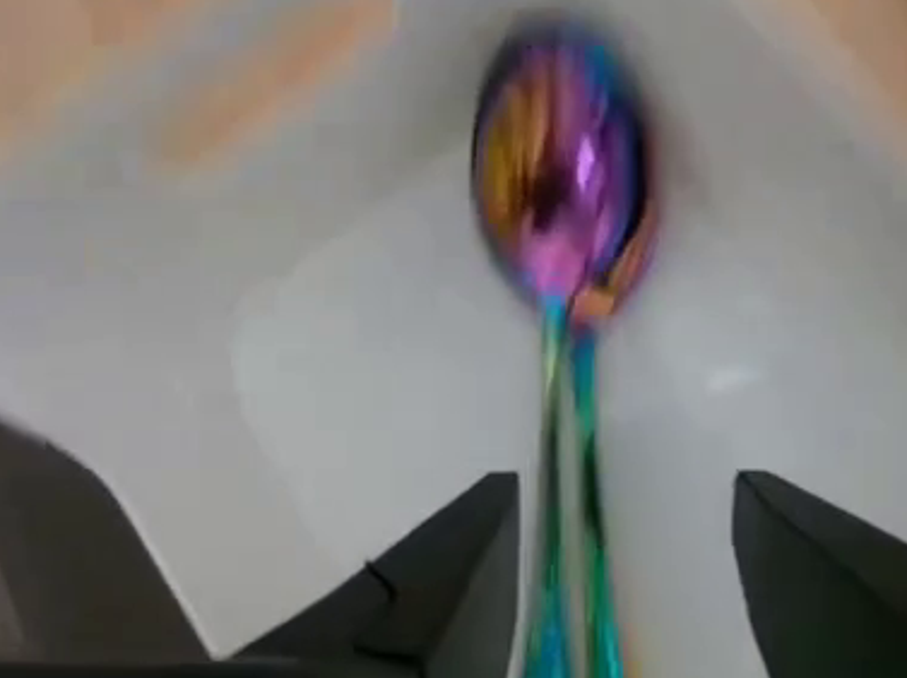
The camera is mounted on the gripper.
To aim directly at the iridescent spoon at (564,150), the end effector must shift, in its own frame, up.
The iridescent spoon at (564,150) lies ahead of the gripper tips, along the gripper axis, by 7.0 cm.
